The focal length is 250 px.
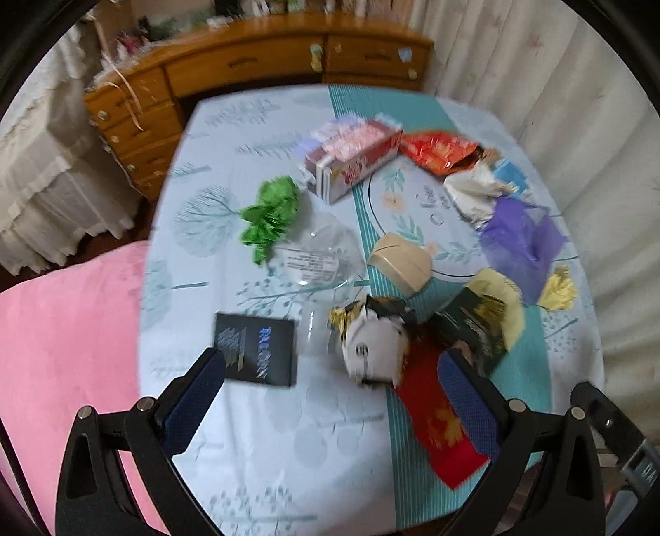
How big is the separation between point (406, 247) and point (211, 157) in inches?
11.10

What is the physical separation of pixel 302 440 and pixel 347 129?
33.2 cm

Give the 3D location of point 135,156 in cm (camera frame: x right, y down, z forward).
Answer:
(-75.4, -47.7, 69.1)

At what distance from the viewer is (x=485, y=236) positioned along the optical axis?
0.836 ft

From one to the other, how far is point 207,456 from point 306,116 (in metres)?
0.457

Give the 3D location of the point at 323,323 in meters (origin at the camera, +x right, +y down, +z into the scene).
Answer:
(-0.005, 0.040, 0.228)

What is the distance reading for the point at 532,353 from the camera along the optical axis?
0.225 metres

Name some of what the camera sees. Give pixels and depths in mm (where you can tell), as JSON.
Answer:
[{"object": "clear plastic lid", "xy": [318, 256]}, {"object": "black packet", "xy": [258, 349], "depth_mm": 205}, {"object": "pink bed", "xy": [62, 351]}, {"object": "red envelope", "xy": [437, 417], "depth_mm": 184}, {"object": "red-and-white carton", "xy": [355, 157], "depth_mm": 239}, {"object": "crumpled white-and-gold wrapper", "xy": [373, 344], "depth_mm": 164}]

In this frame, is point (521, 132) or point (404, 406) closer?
point (404, 406)

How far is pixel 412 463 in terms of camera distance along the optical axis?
0.598 feet

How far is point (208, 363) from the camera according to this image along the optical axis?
3.71 inches

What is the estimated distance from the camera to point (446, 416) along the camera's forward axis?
0.600ft

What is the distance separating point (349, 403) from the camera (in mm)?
203

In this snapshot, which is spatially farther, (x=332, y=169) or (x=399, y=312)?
(x=332, y=169)

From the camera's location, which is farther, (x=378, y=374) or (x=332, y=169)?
(x=332, y=169)

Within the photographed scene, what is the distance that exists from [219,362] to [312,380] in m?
0.122

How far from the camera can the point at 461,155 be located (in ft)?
0.932

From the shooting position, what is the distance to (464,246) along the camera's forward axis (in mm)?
268
